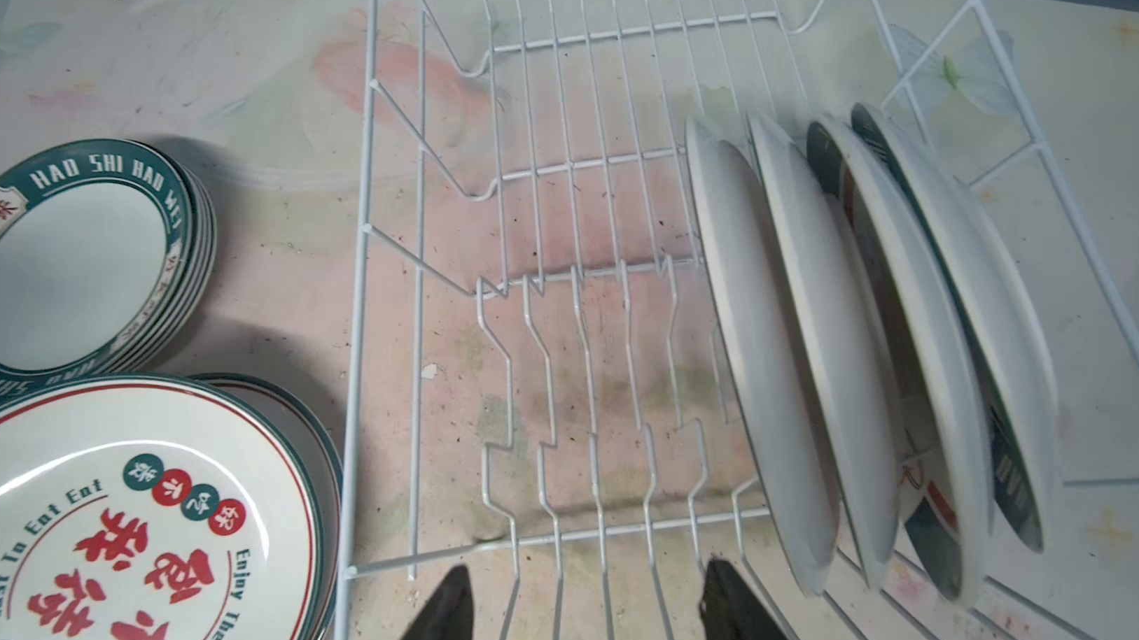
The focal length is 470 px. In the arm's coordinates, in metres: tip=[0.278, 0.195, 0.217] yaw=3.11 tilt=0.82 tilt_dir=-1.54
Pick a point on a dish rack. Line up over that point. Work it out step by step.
Dish rack: pixel (518, 285)
Spot straight below the gripper: (601, 532)
Gap right in the picture ≈ -0.056 m
Gap up in the picture ≈ 0.152 m
Picture right, in the arm's axes = (cos(yaw), sin(yaw)) = (cos(3.11), sin(3.11)) = (-1.000, 0.032)
Picture up, in the arm's axes = (-sin(yaw), cos(yaw)) = (-0.032, -1.000)
Move = gap right · picture right + gap up · picture up = -0.056 · (-1.000, 0.032) + 0.152 · (-0.032, -1.000) = (0.051, -0.154) m
New position = tip + move = (0.278, 0.195) + (0.051, -0.154) = (0.329, 0.041) m
Distance to move = √(0.051² + (-0.154)²) = 0.162 m
Already lined up (within 0.02 m)? 0.162 ≥ 0.02, so no
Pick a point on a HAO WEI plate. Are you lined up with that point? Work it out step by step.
HAO WEI plate: pixel (117, 503)
Spot straight below the gripper: (601, 532)
Gap right in the picture ≈ -0.291 m
Gap up in the picture ≈ 0.017 m
Picture right, in the arm's axes = (cos(yaw), sin(yaw)) = (cos(3.11), sin(3.11)) = (-1.000, 0.032)
Picture up, in the arm's axes = (-sin(yaw), cos(yaw)) = (-0.032, -1.000)
Move = gap right · picture right + gap up · picture up = -0.291 · (-1.000, 0.032) + 0.017 · (-0.032, -1.000) = (0.290, -0.026) m
New position = tip + move = (0.278, 0.195) + (0.290, -0.026) = (0.568, 0.169) m
Distance to move = √(0.290² + (-0.026)²) = 0.291 m
Lined up (within 0.02 m)? 0.291 ≥ 0.02, so no
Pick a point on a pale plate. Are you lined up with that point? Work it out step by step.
Pale plate: pixel (947, 520)
Spot straight below the gripper: (601, 532)
Gap right in the picture ≈ 0.110 m
Gap up in the picture ≈ 0.009 m
Picture right, in the arm's axes = (cos(yaw), sin(yaw)) = (cos(3.11), sin(3.11)) = (-1.000, 0.032)
Picture up, in the arm's axes = (-sin(yaw), cos(yaw)) = (-0.032, -1.000)
Move = gap right · picture right + gap up · picture up = 0.110 · (-1.000, 0.032) + 0.009 · (-0.032, -1.000) = (-0.110, -0.005) m
New position = tip + move = (0.278, 0.195) + (-0.110, -0.005) = (0.168, 0.190) m
Distance to move = √((-0.110)² + (-0.005)²) = 0.110 m
Lined up (within 0.02 m)? 0.110 ≥ 0.02, so no
